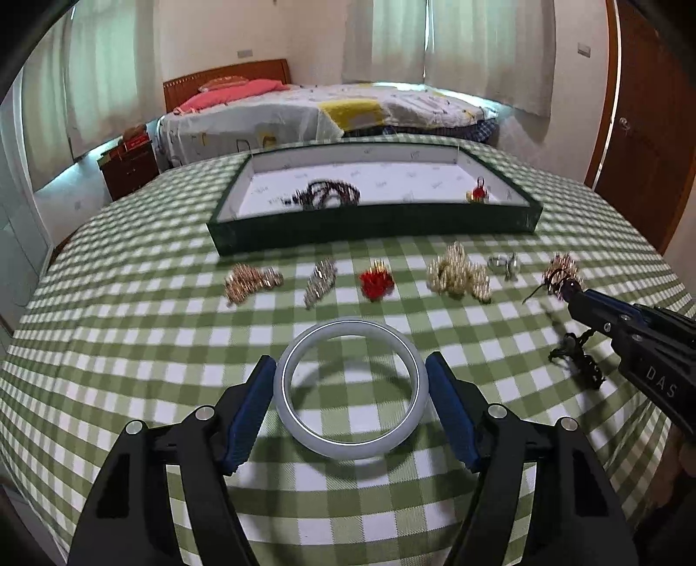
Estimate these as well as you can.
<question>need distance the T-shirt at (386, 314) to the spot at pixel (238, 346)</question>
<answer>Not visible.</answer>
<question>In this picture, how far from the camera is the spot at pixel (304, 167)?</question>
<answer>36.1 centimeters.</answer>
<question>distance between the bed at (326, 113) and the spot at pixel (401, 469)?</question>
<answer>67.8 centimeters.</answer>
<question>Give a pixel on a red charm, and its distance along the optical axis in centimeters.</question>
<answer>(479, 192), 28.4 centimeters</answer>
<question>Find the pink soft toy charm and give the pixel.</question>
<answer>Pink soft toy charm not visible.</answer>
<question>What's the as-the-crow-flies distance from the spot at pixel (517, 420) to the spot at pixel (393, 518)?</question>
<answer>7.3 centimeters.</answer>
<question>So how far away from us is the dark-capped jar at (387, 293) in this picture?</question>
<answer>Not visible.</answer>
<question>distance from camera to the green checked tablecloth at (131, 340)?</question>
<answer>15.2 centimeters.</answer>
<question>Report the depth value at the dark green tray at (374, 224).</question>
<answer>21.9 centimeters.</answer>
